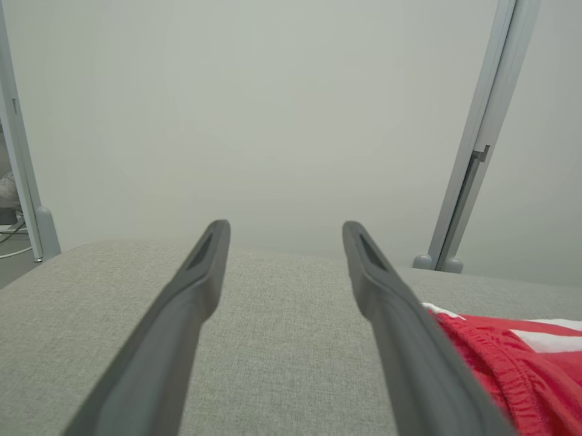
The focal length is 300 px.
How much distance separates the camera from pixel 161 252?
1.343 feet

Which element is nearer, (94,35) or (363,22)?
(363,22)

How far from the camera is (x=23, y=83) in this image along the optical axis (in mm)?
651

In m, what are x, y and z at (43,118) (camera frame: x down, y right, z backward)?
(-0.233, -0.579, -0.680)

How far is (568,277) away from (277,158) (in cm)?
73.5

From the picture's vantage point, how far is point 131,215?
0.76 m

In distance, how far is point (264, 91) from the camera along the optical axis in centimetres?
59.5

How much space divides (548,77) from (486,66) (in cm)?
11.8

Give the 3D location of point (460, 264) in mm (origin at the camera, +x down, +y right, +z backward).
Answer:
(111, 401, -694)

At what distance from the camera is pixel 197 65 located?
0.59 m

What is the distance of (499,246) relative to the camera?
66.5 centimetres

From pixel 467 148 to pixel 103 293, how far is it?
661mm

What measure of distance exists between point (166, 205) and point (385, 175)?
52.3 centimetres

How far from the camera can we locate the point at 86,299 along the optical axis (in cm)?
30.9

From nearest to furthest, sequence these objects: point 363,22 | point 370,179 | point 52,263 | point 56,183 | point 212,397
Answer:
1. point 212,397
2. point 52,263
3. point 363,22
4. point 370,179
5. point 56,183

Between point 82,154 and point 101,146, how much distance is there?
0.199ft

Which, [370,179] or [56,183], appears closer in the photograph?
[370,179]

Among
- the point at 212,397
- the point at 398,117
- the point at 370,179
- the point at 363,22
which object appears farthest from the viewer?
the point at 370,179

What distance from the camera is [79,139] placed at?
69.1 cm

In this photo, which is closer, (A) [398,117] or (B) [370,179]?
(A) [398,117]

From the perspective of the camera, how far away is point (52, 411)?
20.1cm

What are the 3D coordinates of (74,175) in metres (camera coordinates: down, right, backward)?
(-0.106, -0.538, -0.733)

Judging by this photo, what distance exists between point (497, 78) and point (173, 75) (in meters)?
0.64
